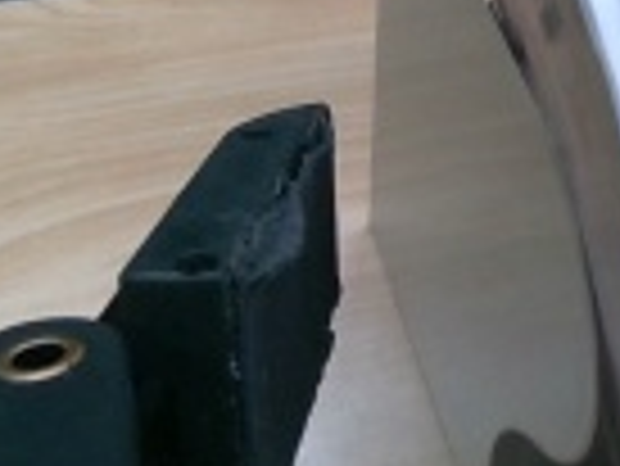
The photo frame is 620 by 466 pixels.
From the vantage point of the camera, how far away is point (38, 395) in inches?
2.66

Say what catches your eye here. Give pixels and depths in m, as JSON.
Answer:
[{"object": "white divider", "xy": [459, 196], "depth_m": 0.227}]

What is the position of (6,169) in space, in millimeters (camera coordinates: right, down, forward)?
(-103, -23, 363)

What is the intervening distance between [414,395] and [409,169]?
0.08m

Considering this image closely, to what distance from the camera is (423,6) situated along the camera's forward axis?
219 mm

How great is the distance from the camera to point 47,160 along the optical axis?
0.36 m

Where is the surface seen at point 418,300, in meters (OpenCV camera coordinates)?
(0.033, 0.020, 0.297)

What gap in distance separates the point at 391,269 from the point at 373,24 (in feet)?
0.39

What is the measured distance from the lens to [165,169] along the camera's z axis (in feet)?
1.19

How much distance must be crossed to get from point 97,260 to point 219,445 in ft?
0.89

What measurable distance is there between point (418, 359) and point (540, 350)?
0.13 metres

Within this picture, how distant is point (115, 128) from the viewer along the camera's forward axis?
1.217 ft

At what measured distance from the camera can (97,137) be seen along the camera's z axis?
1.212ft

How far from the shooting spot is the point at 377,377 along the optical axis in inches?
12.50

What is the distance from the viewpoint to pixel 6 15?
15.80 inches
